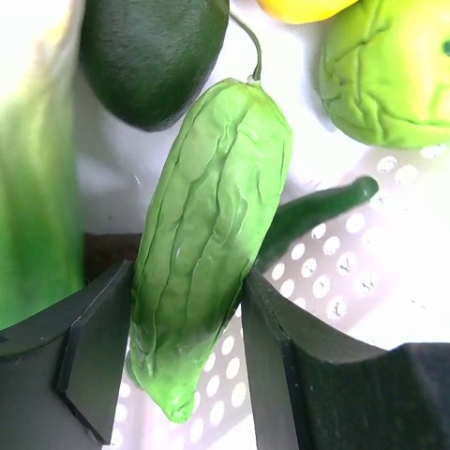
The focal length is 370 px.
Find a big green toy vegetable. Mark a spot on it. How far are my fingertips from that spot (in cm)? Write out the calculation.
Where the fingertips would meet: pixel (184, 275), depth ~ 14.9 cm
Big green toy vegetable: pixel (215, 201), depth ~ 11.2 cm
Forward = object depth - fingertip depth = 11.2 - 14.9 = -3.7 cm
Right of the fingertips ~ 1.1 cm
Down from the fingertips ~ -2.7 cm
Total distance = sqrt(forward**2 + right**2 + down**2) = sqrt((-3.7)**2 + 1.1**2 + (-2.7)**2) = 4.7 cm
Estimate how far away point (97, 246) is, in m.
0.184
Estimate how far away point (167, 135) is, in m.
0.181
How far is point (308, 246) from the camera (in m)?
0.183
